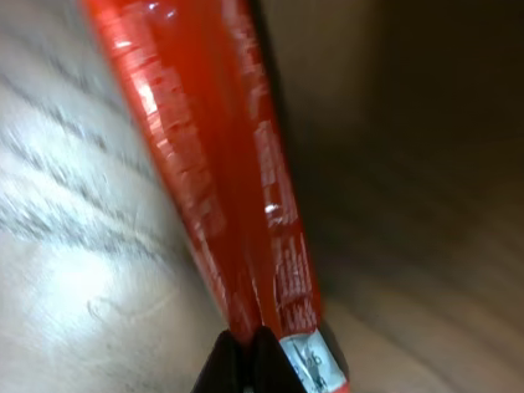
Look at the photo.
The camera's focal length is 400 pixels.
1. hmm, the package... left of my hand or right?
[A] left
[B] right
[A]
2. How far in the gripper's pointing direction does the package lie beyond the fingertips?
1.0 centimeters
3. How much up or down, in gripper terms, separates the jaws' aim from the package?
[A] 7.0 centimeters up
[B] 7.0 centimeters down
[A]
